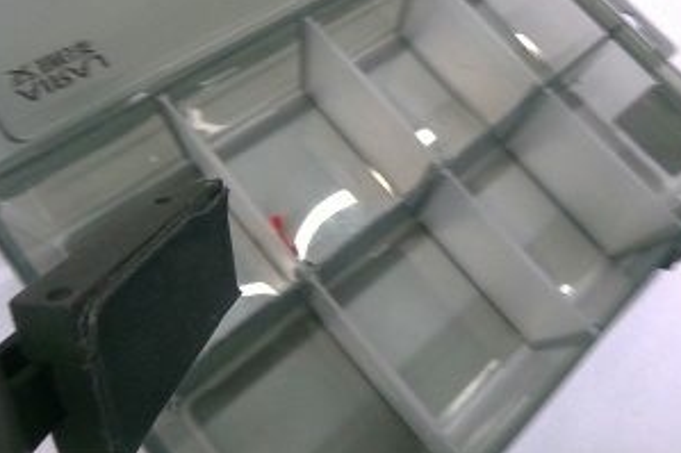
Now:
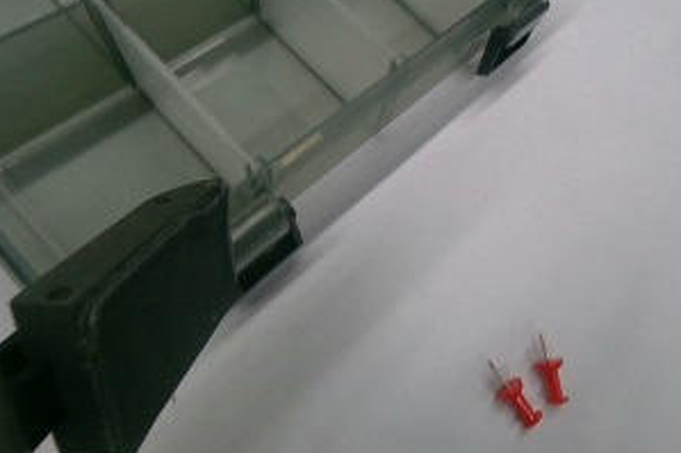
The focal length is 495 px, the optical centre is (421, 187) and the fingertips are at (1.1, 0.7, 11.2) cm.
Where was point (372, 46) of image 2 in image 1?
[557, 305]
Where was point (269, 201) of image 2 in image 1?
out of view
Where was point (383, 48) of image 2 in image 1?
[571, 312]
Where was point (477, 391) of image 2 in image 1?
out of view
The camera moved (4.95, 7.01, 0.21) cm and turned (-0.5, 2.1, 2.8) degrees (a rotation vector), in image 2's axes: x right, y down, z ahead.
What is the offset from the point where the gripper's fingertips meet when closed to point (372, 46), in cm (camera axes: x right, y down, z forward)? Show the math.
Same point in image 1: (557, 305)
Lens distortion: small
With the camera's turn undone = (557, 305) rotated by (0.5, -2.1, -2.8) degrees = (543, 293)
Shift in y = 293 - 46 = 247 px
Pixels from centre = 293 - 187 = 106 px
Depth = (focal length · move down - pixels from centre · move ahead) / shift = (495 · 7.01 - 106 · 0.21) / 247 = (3469.95 - 22.26) / 247 = 3447.69 / 247 = 14.0 cm
Right of the camera = (x - centre x) · depth / focal length = (372 - 421) · 14.0 / 495 = -1.4 cm
Down from the camera = (y - centre y) · depth / focal length = (46 - 187) · 14.0 / 495 = -4.0 cm
From the fingertips = (right, down, depth) - fingertips = (-1.4, -4.0, 14.0) - (1.1, 0.7, 11.2) = (-2.5, -4.7, 2.8) cm
Between the fingers? no
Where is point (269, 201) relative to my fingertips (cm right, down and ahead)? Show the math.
Same point in image 1: out of view, so can't triangulate
Depth by eye ≈ 12.0 cm
Right of the camera = (x - centre x) · depth / focal length = (269 - 421) · 12.0 / 495 = -3.7 cm
Down from the camera = (y - centre y) · depth / focal length = (201 - 187) · 12.0 / 495 = 0.3 cm
From the fingertips = (right, down, depth) - fingertips = (-3.7, 0.3, 12.0) - (1.1, 0.7, 11.2) = (-4.8, -0.4, 0.8) cm
Between the fingers? maybe
